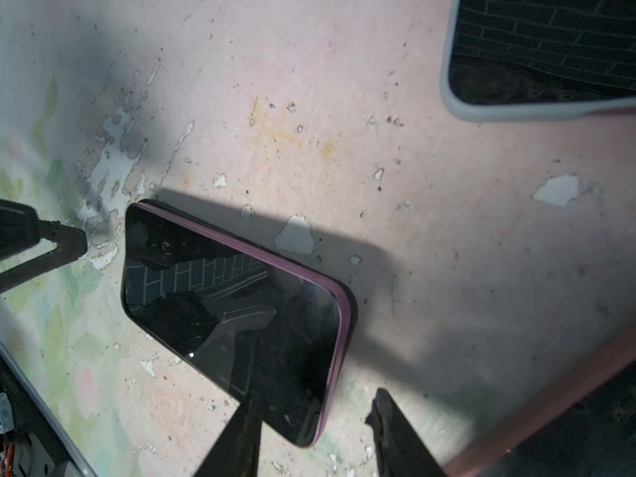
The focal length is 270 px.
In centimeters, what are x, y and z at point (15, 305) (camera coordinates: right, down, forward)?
(-29.6, 6.1, 25.7)

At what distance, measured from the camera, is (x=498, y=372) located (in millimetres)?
100

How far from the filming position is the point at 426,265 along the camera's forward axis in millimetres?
109

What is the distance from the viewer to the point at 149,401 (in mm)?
181

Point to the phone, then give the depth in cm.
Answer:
(229, 306), 12.9 cm

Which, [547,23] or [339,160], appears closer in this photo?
[547,23]

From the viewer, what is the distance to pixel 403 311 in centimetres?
11.3

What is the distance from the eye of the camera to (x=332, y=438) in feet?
0.42

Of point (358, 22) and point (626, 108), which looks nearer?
point (626, 108)

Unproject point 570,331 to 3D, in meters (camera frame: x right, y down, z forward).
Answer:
(0.085, 0.029, 0.092)

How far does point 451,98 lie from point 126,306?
19.4cm

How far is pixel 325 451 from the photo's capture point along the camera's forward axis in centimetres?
12.9

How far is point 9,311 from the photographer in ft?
0.86

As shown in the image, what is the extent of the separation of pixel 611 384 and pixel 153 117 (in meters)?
0.24

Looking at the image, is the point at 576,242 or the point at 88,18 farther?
the point at 88,18

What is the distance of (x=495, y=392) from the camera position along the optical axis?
101mm

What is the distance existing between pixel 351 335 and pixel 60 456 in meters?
0.29

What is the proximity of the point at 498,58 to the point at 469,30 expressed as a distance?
13 mm
